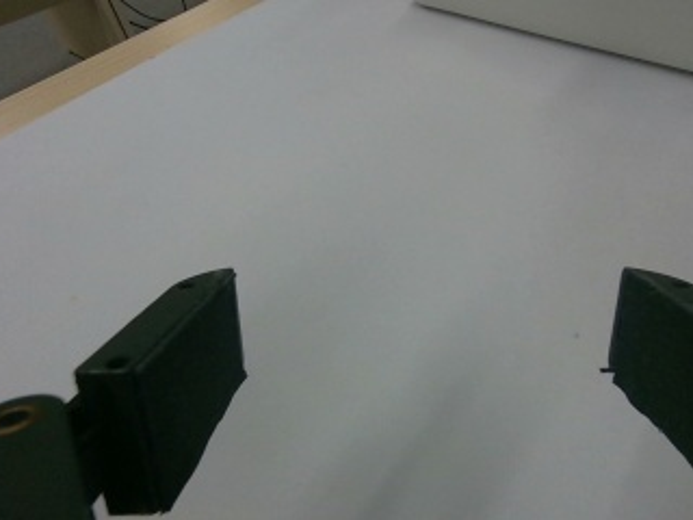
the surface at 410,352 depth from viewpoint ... 18.8 cm
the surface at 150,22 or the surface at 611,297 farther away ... the surface at 150,22
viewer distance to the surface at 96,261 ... 24.1 cm
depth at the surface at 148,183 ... 27.7 cm
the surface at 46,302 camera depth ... 22.8 cm
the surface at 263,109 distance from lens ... 31.4 cm
